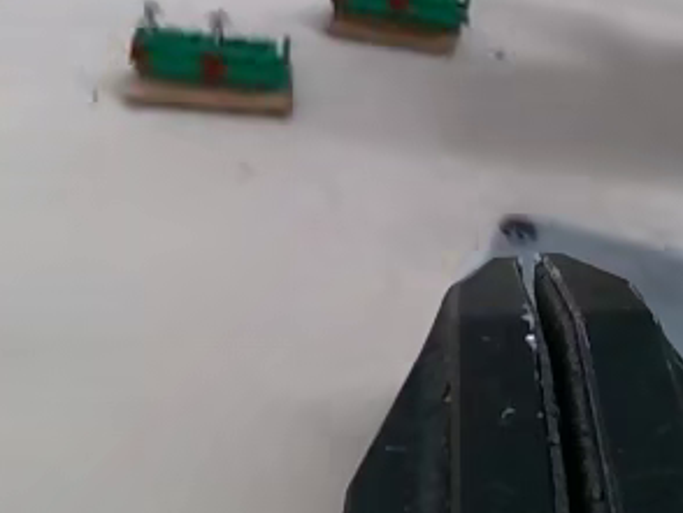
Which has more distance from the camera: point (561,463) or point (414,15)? Point (414,15).
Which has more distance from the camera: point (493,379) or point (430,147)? Point (430,147).
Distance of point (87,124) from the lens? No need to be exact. 28 cm.
